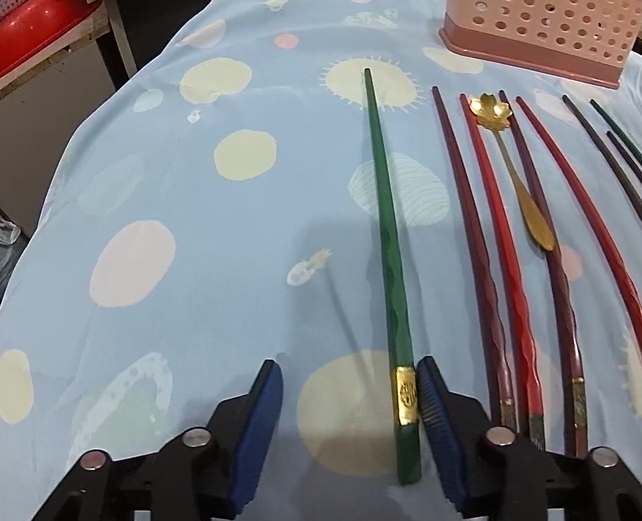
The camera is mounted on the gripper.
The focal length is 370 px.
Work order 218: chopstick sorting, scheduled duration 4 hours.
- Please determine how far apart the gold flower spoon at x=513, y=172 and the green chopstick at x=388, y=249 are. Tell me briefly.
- Close to 0.093 m.
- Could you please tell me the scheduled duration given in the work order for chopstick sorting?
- The scheduled duration is 4 hours.
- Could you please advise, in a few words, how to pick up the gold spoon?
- Grip its thin handle gently
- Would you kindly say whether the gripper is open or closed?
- It is open
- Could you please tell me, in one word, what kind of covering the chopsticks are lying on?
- Tablecloth
